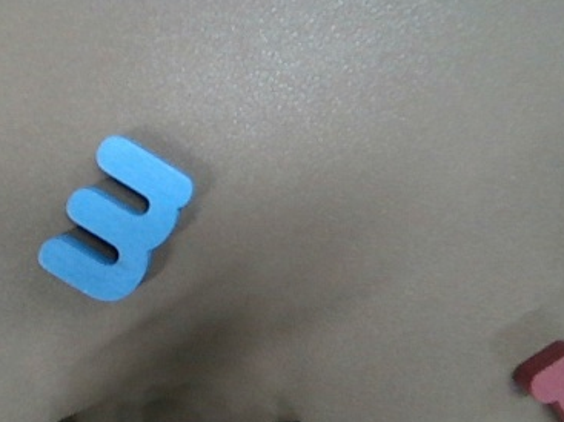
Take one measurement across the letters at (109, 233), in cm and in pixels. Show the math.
Real span: about 3.6 cm
Endpoints: (77, 289), (155, 156)
Apparent span = sqrt((155 - 77)^2 + (289 - 156)^2) = 154 px
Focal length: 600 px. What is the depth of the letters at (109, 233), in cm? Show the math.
Distance from the camera = focal length * real span / apparent span = 600 * 3.6 / 154 = 14.0 cm
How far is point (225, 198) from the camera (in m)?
0.145
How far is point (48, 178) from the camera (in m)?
0.144
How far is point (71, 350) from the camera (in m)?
0.150
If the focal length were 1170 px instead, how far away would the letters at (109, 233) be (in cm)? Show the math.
Distance from the camera = focal length * real span / apparent span = 1170 * 3.6 / 154 = 27.4 cm
